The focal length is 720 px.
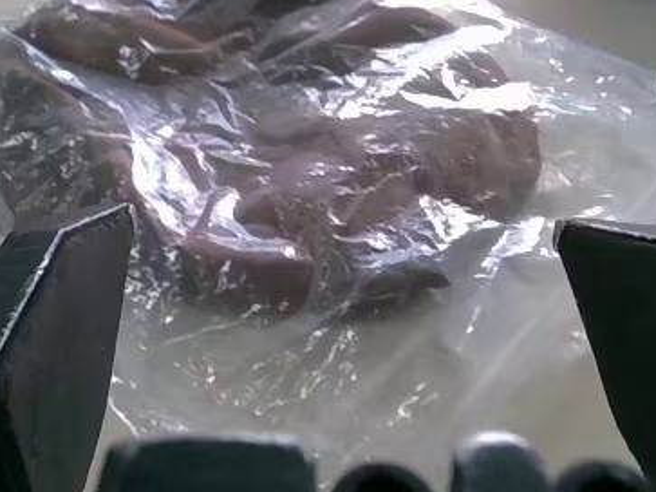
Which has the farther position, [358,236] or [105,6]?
[105,6]

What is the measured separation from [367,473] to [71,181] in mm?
185

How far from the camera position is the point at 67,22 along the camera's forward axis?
0.910 feet

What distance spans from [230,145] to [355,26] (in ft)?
0.294

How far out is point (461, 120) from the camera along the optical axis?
0.244 metres

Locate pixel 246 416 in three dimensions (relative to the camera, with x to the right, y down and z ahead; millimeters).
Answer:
(-21, 44, 186)

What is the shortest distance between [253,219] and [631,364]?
0.134 metres

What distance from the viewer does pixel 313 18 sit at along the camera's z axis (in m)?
0.297

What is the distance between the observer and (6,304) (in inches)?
2.54

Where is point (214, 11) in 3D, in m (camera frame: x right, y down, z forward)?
(-0.049, -0.100, 0.298)

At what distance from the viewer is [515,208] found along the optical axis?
240 millimetres

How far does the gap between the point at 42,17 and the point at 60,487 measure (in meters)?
0.259

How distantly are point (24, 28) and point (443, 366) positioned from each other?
21.1cm

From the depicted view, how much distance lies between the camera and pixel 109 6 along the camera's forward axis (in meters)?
0.288

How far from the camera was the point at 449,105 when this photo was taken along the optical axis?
24.9 centimetres

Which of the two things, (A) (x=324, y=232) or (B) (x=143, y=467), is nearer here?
(B) (x=143, y=467)

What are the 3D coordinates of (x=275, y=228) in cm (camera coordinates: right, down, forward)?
(-1.5, -0.5, 20.5)

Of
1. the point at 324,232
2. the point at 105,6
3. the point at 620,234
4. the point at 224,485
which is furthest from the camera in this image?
the point at 105,6

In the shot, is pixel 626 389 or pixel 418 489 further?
pixel 626 389

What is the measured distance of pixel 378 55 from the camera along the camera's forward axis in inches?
10.78

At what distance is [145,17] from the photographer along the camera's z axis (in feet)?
0.931

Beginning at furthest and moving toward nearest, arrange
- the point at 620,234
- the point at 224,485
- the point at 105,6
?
1. the point at 105,6
2. the point at 620,234
3. the point at 224,485

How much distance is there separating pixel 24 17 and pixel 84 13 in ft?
0.088
